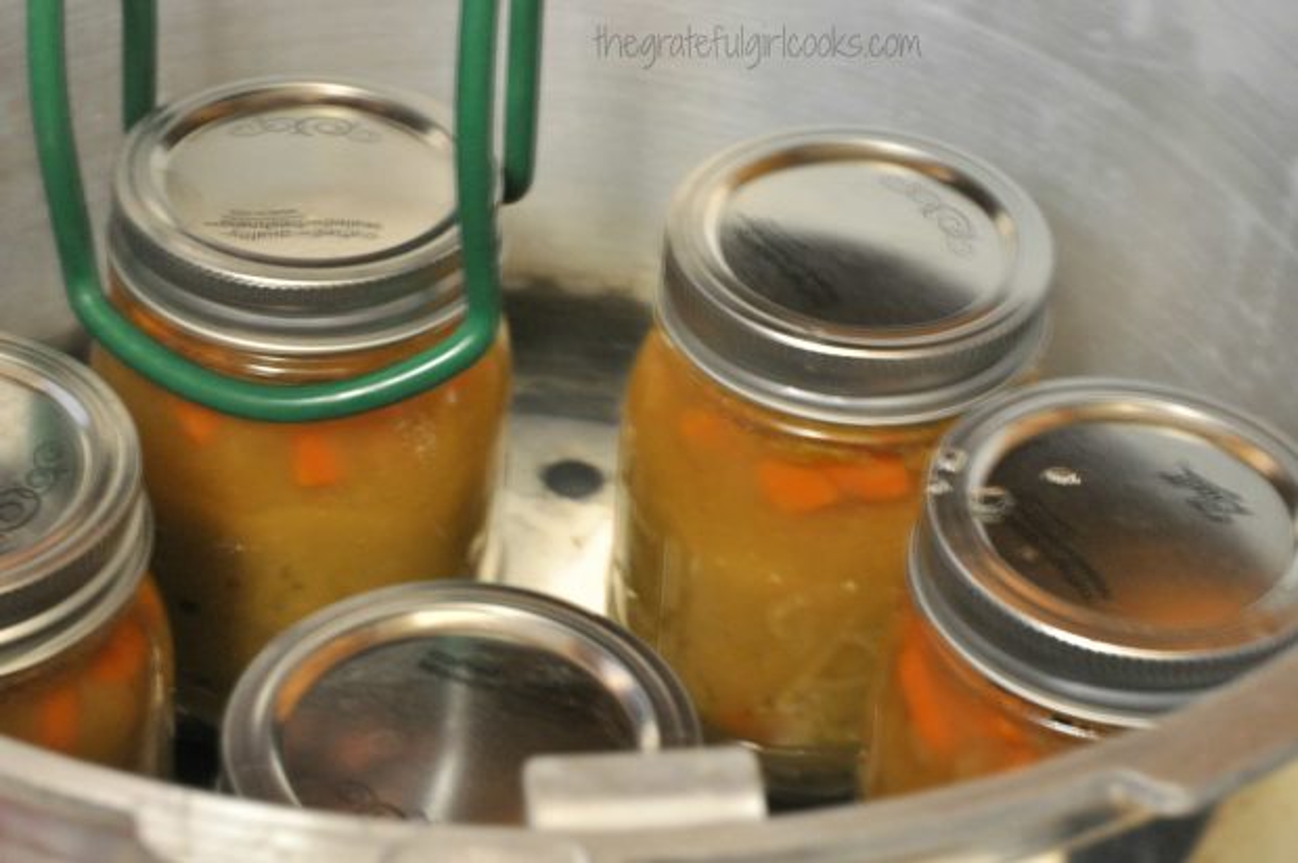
What is the Euclidean distance between the metal jar lid seen at x=440, y=702 and the mason jar seen at x=807, y=419? Measure in centimetres.
about 8.7 cm
Held next to each other, which is bigger, the mason jar seen at x=807, y=419 or the metal jar lid seen at x=440, y=702?
the mason jar
